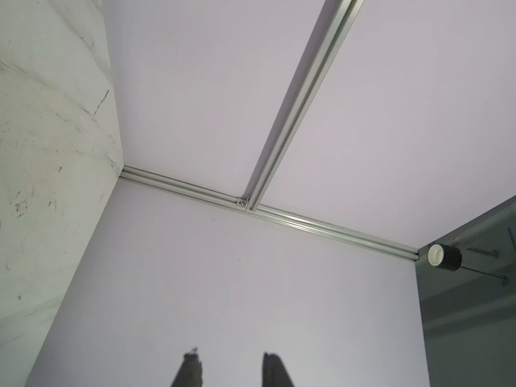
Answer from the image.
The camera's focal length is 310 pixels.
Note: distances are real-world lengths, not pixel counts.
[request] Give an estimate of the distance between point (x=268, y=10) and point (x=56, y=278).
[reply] 60.9 centimeters
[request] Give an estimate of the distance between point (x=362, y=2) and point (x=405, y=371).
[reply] 84.3 centimeters
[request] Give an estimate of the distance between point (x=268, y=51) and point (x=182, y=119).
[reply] 26.2 centimeters
